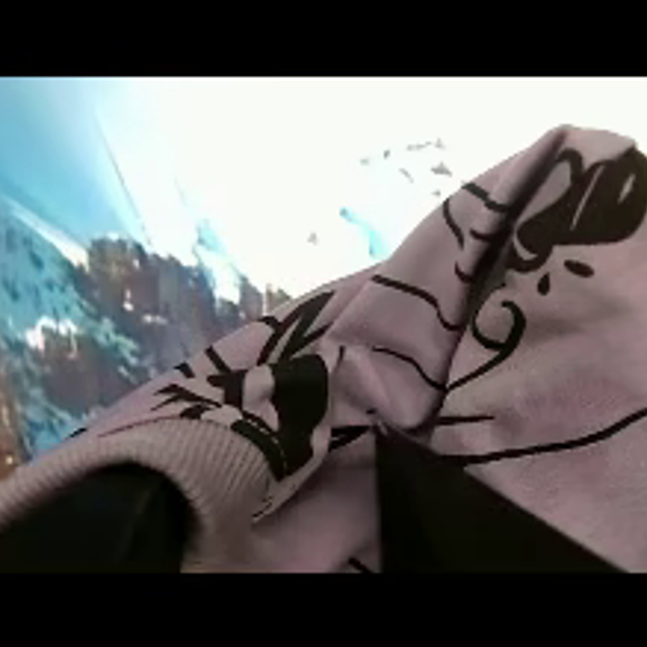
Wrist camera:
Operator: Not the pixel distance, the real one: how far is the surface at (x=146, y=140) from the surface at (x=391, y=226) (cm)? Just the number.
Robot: 7.7
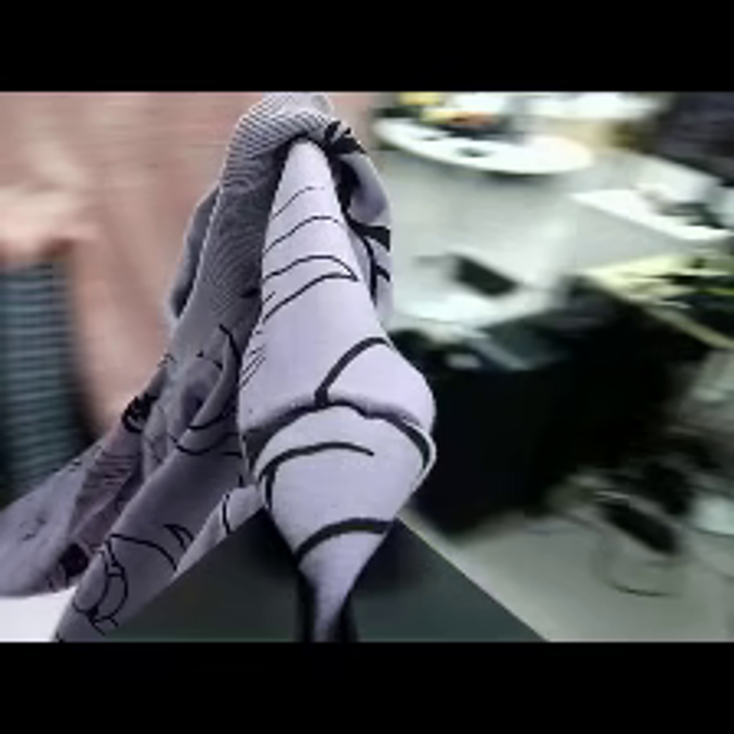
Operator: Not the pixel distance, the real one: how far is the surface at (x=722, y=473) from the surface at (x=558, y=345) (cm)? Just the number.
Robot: 64.7
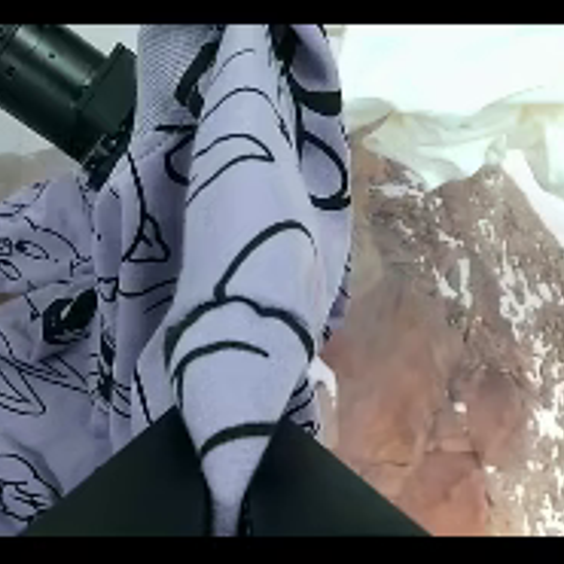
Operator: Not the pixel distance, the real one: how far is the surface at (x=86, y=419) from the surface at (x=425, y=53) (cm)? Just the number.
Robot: 39.5
